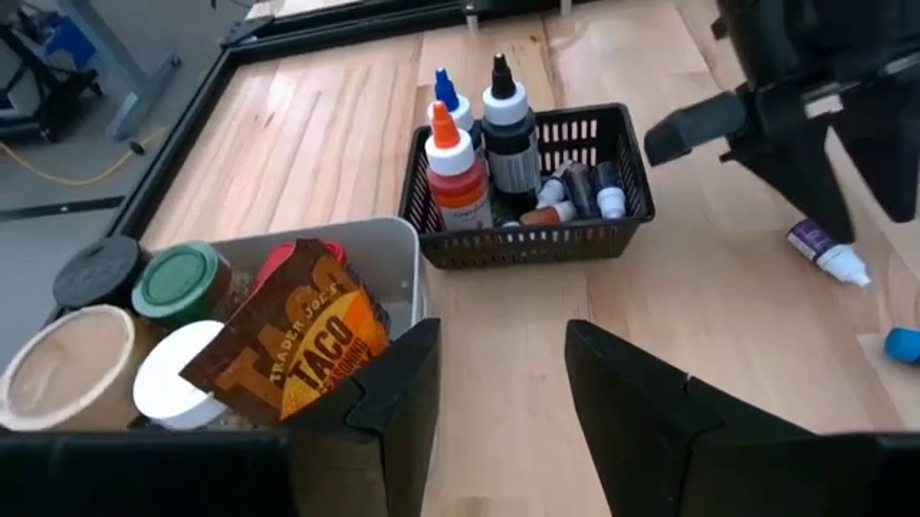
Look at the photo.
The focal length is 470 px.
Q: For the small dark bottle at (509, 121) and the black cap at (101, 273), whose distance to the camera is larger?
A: small dark bottle
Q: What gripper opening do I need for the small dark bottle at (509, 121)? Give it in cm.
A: 3.1
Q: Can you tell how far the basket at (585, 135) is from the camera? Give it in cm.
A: 33.2
